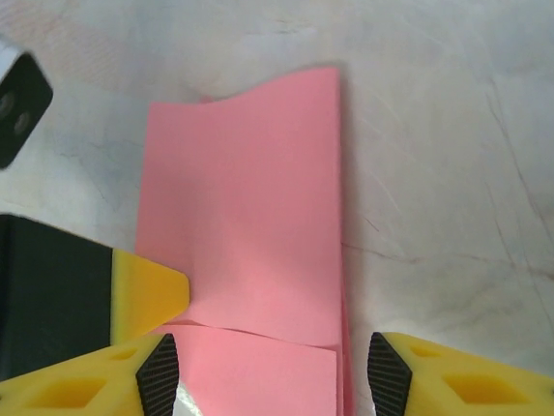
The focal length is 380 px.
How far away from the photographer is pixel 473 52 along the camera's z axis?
11.6cm

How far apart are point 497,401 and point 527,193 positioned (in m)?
0.063

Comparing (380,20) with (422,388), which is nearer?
(422,388)

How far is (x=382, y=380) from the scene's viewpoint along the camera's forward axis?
8.4 cm

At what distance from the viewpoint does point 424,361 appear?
0.240ft

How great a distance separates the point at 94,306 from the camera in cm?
12.6

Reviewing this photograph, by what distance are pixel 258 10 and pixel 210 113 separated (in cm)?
5.0

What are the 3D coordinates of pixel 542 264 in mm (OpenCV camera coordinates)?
(72, 15, 104)

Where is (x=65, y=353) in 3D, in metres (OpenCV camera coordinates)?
(-0.069, 0.047, 0.120)

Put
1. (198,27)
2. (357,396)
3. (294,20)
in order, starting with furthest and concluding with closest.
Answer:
1. (198,27)
2. (294,20)
3. (357,396)

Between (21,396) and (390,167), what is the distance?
115mm

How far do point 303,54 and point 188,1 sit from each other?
0.083 meters

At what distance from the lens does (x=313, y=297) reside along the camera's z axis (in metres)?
0.138

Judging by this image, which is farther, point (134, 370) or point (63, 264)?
point (63, 264)

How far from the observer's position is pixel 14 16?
13.00 inches

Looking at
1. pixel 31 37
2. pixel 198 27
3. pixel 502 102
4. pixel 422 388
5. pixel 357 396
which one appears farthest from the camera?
pixel 31 37

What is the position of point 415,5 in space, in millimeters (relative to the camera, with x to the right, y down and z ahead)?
(46, -67, 127)

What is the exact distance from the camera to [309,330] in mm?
138

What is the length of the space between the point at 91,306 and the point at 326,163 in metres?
0.096

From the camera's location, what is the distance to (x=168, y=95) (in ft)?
0.654

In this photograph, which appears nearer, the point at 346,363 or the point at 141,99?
the point at 346,363

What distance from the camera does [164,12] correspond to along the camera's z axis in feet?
0.671

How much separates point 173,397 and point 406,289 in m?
0.078
